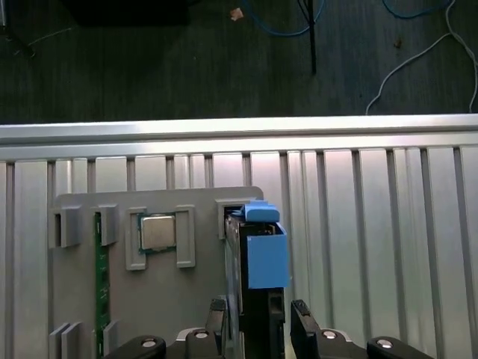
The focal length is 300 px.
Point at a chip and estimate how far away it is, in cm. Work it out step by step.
Position in the image: (157, 232)
Edges: (140, 232), (175, 232)
Apparent size = 175 − 140 = 35 px
Actual size ≈ 3.2 cm
Distance = focal length × actual size ÷ apparent size = 300 × 3.2 ÷ 35 = 27.4 cm
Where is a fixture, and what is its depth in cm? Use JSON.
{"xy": [171, 298], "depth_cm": 28.6}
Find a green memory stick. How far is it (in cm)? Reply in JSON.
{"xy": [101, 285], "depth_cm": 26.6}
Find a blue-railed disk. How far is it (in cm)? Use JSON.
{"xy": [258, 250], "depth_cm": 14.6}
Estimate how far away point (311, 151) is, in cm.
31.7
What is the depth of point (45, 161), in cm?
29.3
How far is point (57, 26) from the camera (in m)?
1.088
